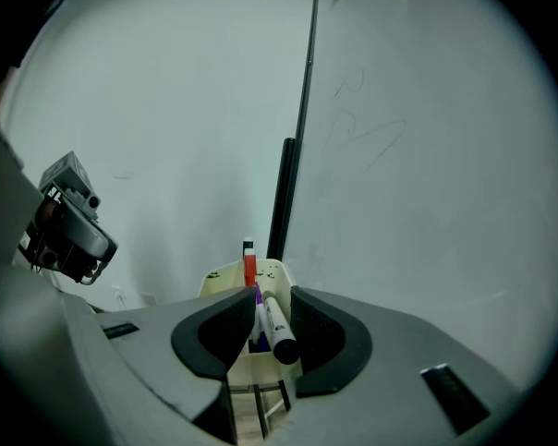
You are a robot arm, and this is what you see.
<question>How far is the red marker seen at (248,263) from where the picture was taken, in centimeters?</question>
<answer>The red marker seen at (248,263) sits about 15.3 cm away.</answer>
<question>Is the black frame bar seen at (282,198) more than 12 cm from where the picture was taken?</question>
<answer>yes</answer>
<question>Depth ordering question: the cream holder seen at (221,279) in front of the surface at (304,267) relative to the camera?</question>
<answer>no</answer>
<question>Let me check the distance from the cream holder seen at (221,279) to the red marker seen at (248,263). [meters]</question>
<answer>Around 0.056 m.</answer>
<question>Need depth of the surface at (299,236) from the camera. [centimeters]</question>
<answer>Roughly 14.3 cm from the viewpoint.</answer>
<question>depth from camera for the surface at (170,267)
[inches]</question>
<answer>Maybe 21.0 in.</answer>
